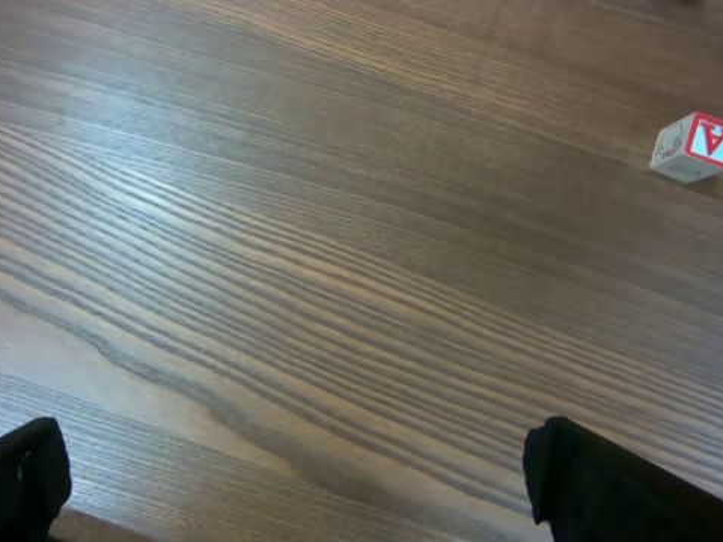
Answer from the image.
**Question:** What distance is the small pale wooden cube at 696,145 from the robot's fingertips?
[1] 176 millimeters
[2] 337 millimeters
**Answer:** 2

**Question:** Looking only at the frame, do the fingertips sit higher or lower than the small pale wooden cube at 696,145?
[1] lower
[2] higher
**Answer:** 1

